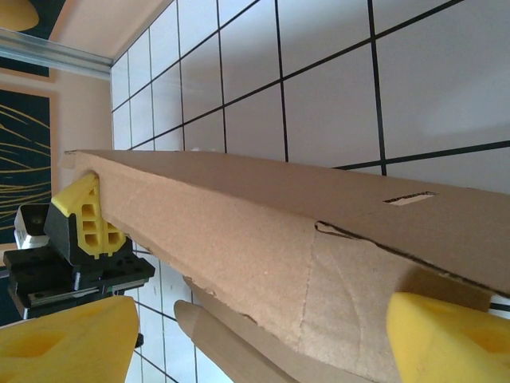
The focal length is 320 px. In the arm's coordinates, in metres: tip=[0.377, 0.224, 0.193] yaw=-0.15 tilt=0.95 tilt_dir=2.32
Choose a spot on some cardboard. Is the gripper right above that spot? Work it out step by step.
Cardboard: pixel (305, 249)
Spot straight below the gripper: (311, 296)
Gap right in the image ≈ -0.001 m
Gap up in the image ≈ 0.016 m
Image right, in the arm's axes = (cos(yaw), sin(yaw)) = (cos(-0.15), sin(-0.15)) = (0.989, -0.149)
Image up, in the arm's axes = (-sin(yaw), cos(yaw)) = (0.149, 0.989)
Move = gap right × image right + gap up × image up = -0.001 × (0.989, -0.149) + 0.016 × (0.149, 0.989) = (0.001, 0.016) m
Goal = tip + move = (0.377, 0.224) + (0.001, 0.016) = (0.378, 0.240) m
Distance to move = √(0.001² + 0.016²) = 0.016 m
Lined up (within 0.02 m)? 0.016 < 0.02, so yes
